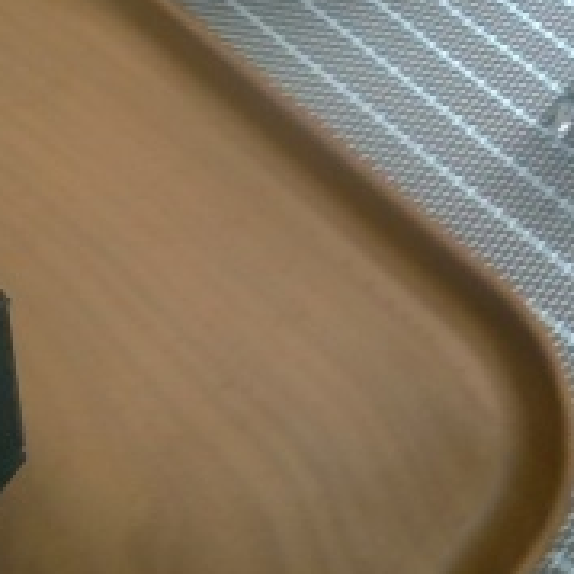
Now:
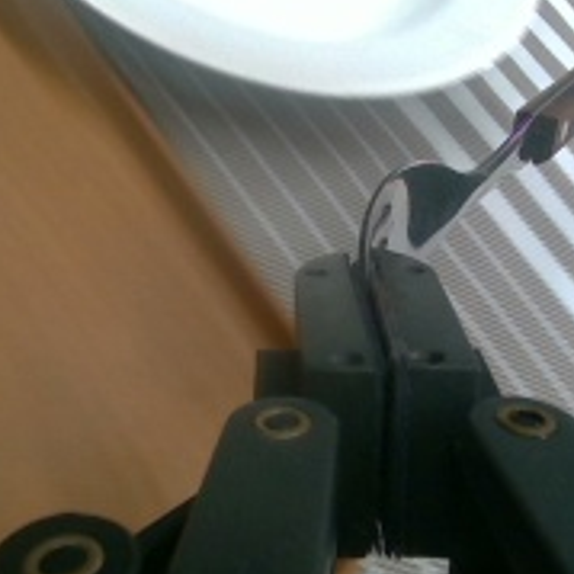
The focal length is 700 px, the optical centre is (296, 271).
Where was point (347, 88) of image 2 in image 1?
out of view
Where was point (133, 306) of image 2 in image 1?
[186, 237]
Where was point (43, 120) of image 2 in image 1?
[7, 17]
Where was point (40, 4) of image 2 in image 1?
out of view
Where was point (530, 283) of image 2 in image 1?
out of view
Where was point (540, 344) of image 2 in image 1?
out of view
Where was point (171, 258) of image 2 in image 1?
[222, 160]
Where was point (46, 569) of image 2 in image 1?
on the gripper
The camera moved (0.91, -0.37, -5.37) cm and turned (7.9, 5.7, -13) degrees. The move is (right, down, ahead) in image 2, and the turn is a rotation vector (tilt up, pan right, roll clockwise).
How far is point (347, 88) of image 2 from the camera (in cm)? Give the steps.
Same point in image 1: out of view, so can't triangulate
Depth: about 20.8 cm
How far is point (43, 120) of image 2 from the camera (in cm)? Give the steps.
Same point in image 1: (7, 17)
Lens distortion: small
Corrected for the turn = (7, 17) rotated by (-7.9, -5.7, 13) degrees = (-7, 48)
Disparity in y = 48 - 120 = -72 px
Pixels from centre = 48 - 271 = -223 px
Depth = (focal length * move down - pixels from centre * move ahead) / disparity = (700 * (-0.37) - (-223) * (-5.37)) / (-72) = (-259 - 1197.51) / (-72) = -1456.51 / (-72) = 20.2 cm
